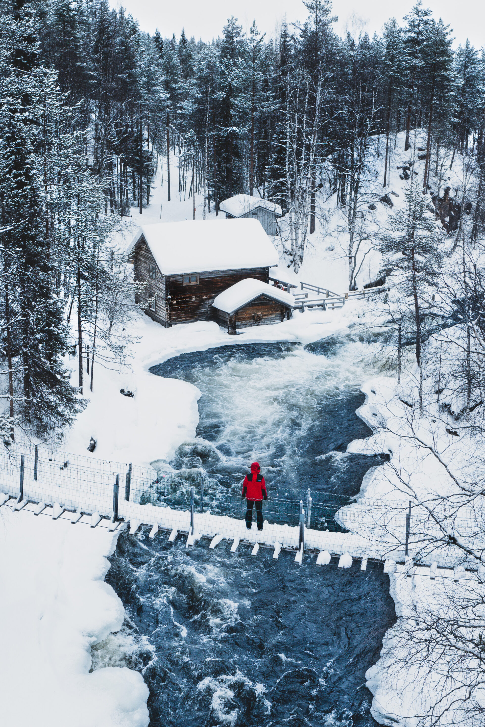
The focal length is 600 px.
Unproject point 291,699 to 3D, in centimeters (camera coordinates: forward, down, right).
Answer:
(1149, 643, 94)

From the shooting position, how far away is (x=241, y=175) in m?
55.8

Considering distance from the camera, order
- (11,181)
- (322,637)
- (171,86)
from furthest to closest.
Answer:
(171,86), (11,181), (322,637)

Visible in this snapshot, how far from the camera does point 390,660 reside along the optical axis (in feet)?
39.7

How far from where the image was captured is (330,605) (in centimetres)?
1397

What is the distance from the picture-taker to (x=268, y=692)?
11594mm

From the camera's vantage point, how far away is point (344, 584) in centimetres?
1467

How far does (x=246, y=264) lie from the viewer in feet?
116

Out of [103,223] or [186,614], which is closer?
[186,614]

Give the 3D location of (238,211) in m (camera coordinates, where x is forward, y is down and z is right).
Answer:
(46.78, -11.82, -0.30)

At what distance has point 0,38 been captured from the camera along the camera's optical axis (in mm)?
24656

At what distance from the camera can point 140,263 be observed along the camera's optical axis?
37000 millimetres

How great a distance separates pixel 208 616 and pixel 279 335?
861 inches

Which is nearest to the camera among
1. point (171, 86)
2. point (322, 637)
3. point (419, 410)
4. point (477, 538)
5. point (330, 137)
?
point (477, 538)

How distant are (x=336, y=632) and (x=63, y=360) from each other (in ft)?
49.9

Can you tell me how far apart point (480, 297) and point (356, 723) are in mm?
9398

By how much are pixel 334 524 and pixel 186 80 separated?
63463mm

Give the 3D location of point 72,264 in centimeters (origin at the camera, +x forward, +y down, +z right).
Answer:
(2123, -351, -602)

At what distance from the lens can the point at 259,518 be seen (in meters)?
14.5

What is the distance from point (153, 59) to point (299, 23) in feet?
66.7

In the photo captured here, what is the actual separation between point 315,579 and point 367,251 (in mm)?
31542

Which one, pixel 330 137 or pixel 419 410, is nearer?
pixel 419 410

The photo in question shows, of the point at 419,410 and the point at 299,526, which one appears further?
the point at 419,410
